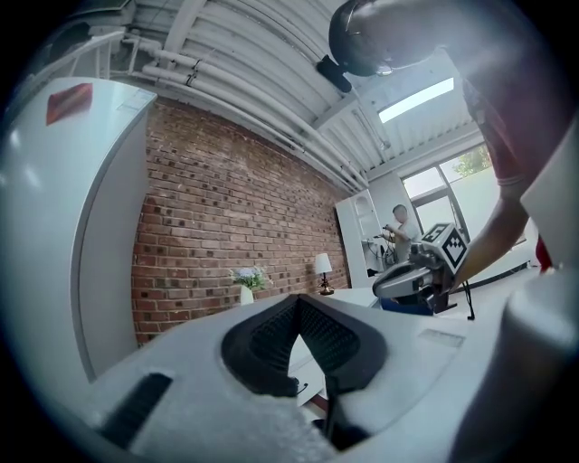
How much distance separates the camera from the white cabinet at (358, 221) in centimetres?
177.2 centimetres
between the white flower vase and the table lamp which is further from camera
The table lamp
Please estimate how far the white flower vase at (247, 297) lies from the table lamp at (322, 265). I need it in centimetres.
73.8 centimetres
